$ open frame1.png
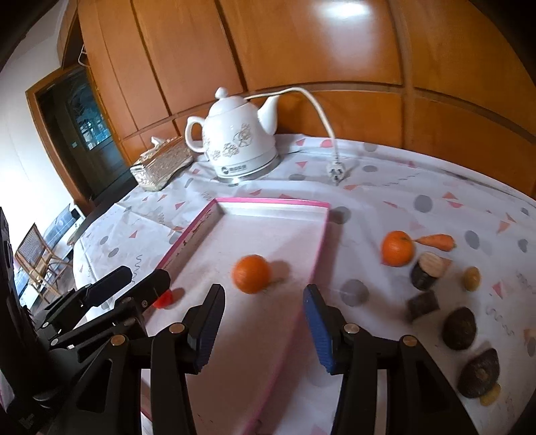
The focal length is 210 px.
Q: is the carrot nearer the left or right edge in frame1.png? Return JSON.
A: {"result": "right"}
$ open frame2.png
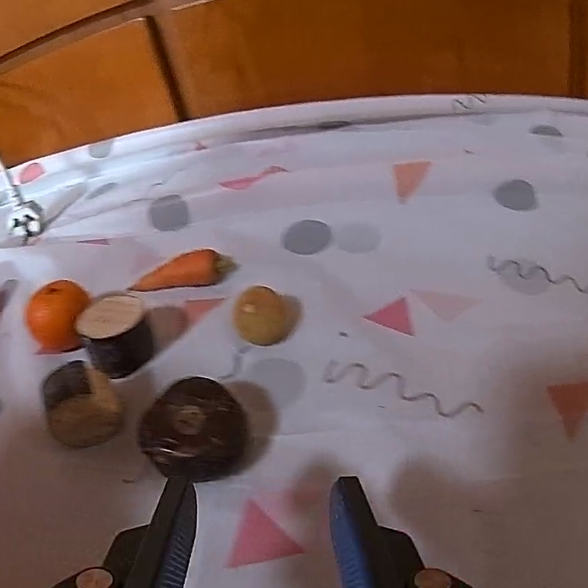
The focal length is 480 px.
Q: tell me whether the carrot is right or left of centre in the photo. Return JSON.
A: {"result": "left"}
